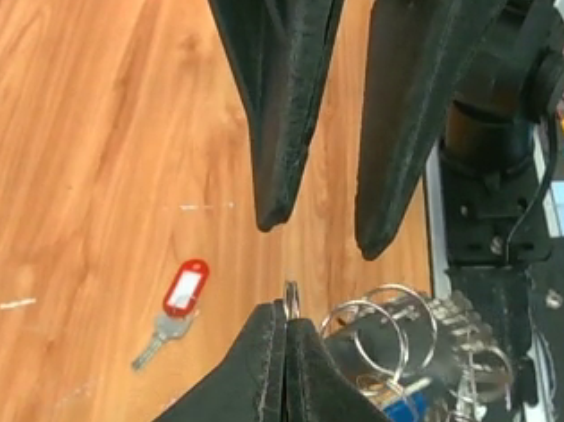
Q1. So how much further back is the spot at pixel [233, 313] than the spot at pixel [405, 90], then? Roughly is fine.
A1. 0.34 m

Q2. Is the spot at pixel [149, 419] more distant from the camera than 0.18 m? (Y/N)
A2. Y

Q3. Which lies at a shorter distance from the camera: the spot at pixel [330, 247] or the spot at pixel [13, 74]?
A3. The spot at pixel [330, 247]

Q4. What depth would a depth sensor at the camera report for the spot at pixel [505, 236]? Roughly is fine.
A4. 0.48 m

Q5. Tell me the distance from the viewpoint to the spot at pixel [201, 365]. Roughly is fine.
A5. 0.46 m

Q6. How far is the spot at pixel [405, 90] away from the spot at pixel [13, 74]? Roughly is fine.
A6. 0.60 m

